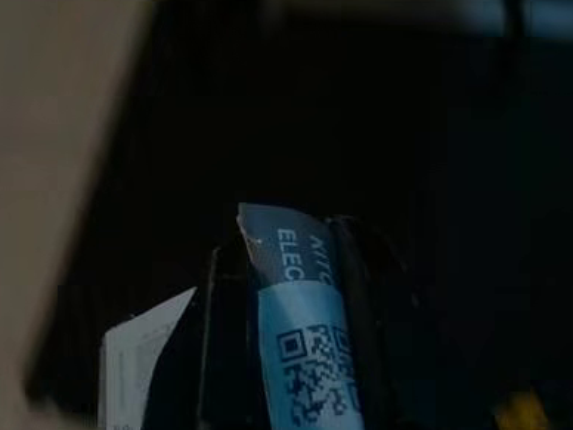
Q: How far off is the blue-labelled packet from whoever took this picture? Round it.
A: 3 inches
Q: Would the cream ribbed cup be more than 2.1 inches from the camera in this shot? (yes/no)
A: not in the image
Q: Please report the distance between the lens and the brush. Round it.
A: no brush in view
